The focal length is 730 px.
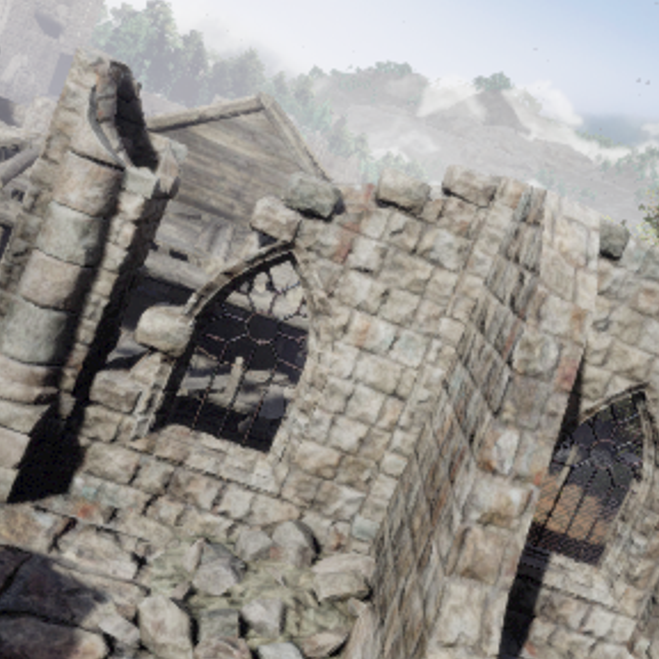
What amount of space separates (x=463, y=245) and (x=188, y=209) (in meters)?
9.60

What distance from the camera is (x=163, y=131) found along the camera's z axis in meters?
17.5

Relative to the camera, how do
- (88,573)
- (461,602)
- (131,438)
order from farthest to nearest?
(131,438) → (88,573) → (461,602)

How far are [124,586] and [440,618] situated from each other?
3938 mm

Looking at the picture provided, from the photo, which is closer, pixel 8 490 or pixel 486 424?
pixel 486 424

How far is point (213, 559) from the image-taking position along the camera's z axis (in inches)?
358

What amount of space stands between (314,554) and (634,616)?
5036mm

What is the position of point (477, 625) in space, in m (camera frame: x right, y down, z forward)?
(1.41, 2.75, 6.83)

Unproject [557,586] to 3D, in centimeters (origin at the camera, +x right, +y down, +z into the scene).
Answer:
(341, 380, 1067)

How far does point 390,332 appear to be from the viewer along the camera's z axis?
987 cm

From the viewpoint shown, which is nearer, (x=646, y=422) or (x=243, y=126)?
(x=646, y=422)

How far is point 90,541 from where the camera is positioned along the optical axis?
945 cm

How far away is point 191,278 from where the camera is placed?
51.5 ft

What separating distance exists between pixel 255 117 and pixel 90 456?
9995 mm

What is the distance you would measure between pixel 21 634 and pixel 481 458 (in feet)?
15.5

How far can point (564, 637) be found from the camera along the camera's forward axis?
10.8m

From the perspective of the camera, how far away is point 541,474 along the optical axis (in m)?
7.15

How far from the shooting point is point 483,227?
369 inches

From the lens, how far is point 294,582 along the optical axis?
30.0 ft

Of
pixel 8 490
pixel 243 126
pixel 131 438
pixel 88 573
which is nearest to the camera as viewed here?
pixel 88 573

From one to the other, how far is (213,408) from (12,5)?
7734cm

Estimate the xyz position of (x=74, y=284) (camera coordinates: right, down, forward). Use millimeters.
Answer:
(-2994, -559, 9254)

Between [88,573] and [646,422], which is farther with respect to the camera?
[646,422]
